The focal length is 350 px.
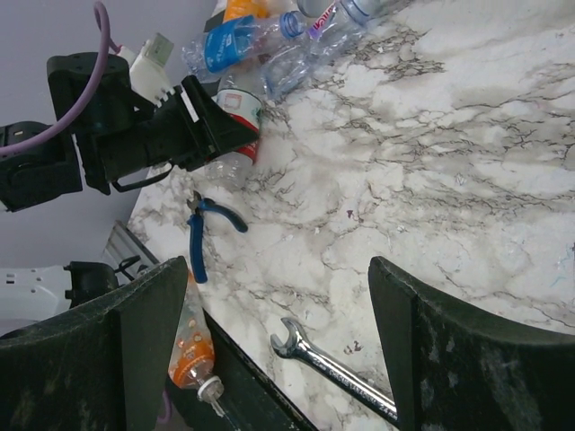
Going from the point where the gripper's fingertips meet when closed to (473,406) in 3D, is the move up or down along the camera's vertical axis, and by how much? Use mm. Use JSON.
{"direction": "down", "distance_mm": 16}

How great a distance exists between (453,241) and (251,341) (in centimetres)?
26.4

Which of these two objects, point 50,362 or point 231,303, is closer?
point 50,362

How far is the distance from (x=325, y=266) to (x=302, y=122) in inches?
7.73

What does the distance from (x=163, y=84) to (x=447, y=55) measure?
31.1 cm

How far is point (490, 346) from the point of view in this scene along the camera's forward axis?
0.191ft

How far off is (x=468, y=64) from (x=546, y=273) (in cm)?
20.3

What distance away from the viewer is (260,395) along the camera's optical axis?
0.403 meters

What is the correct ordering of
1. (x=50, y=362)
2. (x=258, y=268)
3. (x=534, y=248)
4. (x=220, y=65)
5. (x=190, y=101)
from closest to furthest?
(x=50, y=362)
(x=534, y=248)
(x=190, y=101)
(x=258, y=268)
(x=220, y=65)

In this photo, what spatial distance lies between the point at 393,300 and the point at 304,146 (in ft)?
1.178

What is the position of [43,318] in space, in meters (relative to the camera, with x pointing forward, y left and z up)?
(0.451, 0.320, -0.130)

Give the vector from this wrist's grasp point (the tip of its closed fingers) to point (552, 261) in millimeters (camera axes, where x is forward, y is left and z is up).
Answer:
(105, -197, -12)

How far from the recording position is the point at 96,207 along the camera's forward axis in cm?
75.4

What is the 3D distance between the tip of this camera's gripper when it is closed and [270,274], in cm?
29.3

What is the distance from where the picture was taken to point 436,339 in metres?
0.080

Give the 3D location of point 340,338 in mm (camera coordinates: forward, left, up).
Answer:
(353, -51, -120)

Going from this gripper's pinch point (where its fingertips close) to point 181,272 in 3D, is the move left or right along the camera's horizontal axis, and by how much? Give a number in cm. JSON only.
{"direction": "left", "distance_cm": 3.8}

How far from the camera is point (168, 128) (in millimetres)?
378

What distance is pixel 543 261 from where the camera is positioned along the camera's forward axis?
0.846ft

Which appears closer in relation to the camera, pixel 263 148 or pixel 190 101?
pixel 190 101

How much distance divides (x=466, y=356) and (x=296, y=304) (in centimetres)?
34.3

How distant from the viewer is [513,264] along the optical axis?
27.0cm

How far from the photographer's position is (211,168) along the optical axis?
53.4cm

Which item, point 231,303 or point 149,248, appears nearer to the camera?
point 231,303

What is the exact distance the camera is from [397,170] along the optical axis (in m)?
0.355

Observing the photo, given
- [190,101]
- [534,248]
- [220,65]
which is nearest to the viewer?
[534,248]

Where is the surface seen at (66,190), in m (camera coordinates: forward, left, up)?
(0.335, 0.215, 0.026)
